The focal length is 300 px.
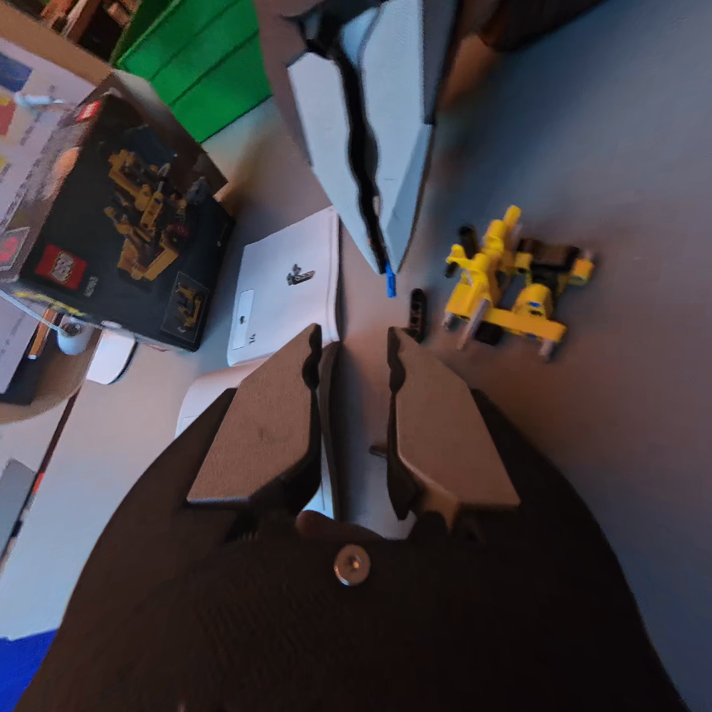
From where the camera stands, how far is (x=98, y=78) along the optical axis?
28.1cm

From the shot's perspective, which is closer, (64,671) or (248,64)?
(64,671)

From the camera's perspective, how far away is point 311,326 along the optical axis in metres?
0.13

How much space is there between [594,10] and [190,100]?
39.9cm

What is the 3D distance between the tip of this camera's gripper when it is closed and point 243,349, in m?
0.12

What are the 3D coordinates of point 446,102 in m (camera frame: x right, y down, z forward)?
(0.066, -0.185, 0.218)

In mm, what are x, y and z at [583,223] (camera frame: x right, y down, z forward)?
(113, -66, 149)

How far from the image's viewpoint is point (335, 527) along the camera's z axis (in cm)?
14.0

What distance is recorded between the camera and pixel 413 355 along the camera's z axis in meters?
0.11

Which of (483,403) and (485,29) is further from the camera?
(485,29)

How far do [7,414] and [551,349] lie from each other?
1.140 ft

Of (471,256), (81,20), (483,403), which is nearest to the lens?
(483,403)

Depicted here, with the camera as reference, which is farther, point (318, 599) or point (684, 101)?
point (684, 101)

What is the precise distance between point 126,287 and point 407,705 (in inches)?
10.20

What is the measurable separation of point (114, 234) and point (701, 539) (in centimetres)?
33.2

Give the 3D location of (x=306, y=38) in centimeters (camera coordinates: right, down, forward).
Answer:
(-2.2, -14.2, 13.3)

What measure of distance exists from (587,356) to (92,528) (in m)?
0.38

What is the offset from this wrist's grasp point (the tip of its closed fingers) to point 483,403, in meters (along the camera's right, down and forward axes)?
(0.038, 0.029, -0.064)

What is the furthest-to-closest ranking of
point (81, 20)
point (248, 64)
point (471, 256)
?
point (81, 20) → point (248, 64) → point (471, 256)

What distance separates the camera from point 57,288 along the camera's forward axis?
0.17 meters

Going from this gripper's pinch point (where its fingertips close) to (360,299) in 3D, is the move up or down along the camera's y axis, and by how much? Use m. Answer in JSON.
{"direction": "up", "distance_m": 0.023}

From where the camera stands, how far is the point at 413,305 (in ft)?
0.56

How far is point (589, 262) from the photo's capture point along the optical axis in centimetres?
13.5

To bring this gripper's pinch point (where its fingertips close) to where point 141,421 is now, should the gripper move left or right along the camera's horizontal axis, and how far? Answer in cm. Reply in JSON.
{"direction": "left", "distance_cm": 19.6}

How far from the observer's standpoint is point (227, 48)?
0.31 meters

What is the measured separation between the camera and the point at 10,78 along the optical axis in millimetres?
245

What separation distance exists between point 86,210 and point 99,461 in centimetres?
22.7
